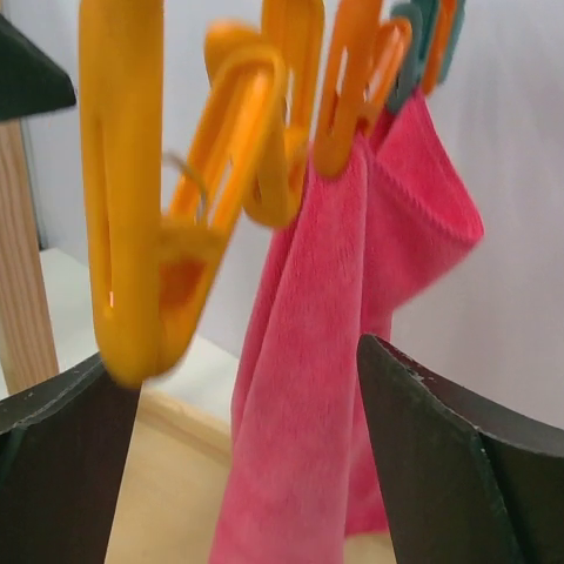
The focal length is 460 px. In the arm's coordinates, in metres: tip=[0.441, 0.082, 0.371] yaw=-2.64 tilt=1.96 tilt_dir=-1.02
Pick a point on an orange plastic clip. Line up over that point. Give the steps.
Orange plastic clip: at (368, 49)
Where the gripper would land: (250, 348)
Error right in the image: about 0.028 m
Error up in the image: about 0.043 m
Image right, in the arm's axes = (cos(yaw), sin(yaw)) = (cos(-2.64), sin(-2.64)) = (-0.877, -0.481)
Image up, in the arm's axes = (-sin(yaw), cos(yaw)) = (0.481, -0.877)
Move = error right * image right + error up * image up = 0.028 * (-0.877, -0.481) + 0.043 * (0.481, -0.877) = (-0.004, -0.051) m
Target = tip + move = (0.441, 0.082) + (-0.004, -0.051) = (0.437, 0.031) m
Distance to move = sqrt((-0.004)^2 + (-0.051)^2) = 0.051 m
Lined up to begin with (within 0.02 m)? 0.051 >= 0.02, so no
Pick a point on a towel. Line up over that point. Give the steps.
Towel: at (377, 232)
Where the gripper would land: (250, 348)
Error right in the image: about 0.052 m
Error up in the image: about 0.063 m
Image right, in the arm's axes = (cos(yaw), sin(yaw)) = (cos(-2.64), sin(-2.64)) = (-0.877, -0.481)
Image up, in the arm's axes = (-sin(yaw), cos(yaw)) = (0.481, -0.877)
Move = error right * image right + error up * image up = 0.052 * (-0.877, -0.481) + 0.063 * (0.481, -0.877) = (-0.015, -0.080) m
Target = tip + move = (0.441, 0.082) + (-0.015, -0.080) = (0.426, 0.002) m
Distance to move = sqrt((-0.015)^2 + (-0.080)^2) = 0.081 m
Lined up to begin with (within 0.02 m)? 0.081 >= 0.02, so no
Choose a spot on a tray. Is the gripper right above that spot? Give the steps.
Tray: at (180, 455)
Where the gripper would land: (250, 348)
Error right in the image: about -0.048 m
Error up in the image: about 0.251 m (measured parallel to the ground, though from here the point appears below the landing spot)
Image right, in the arm's axes = (cos(yaw), sin(yaw)) = (cos(-2.64), sin(-2.64)) = (-0.877, -0.481)
Image up, in the arm's axes = (-sin(yaw), cos(yaw)) = (0.481, -0.877)
Move = error right * image right + error up * image up = -0.048 * (-0.877, -0.481) + 0.251 * (0.481, -0.877) = (0.163, -0.197) m
Target = tip + move = (0.441, 0.082) + (0.163, -0.197) = (0.604, -0.115) m
Distance to move = sqrt(0.163^2 + (-0.197)^2) = 0.256 m
Lined up (within 0.02 m)? 0.256 >= 0.02, so no
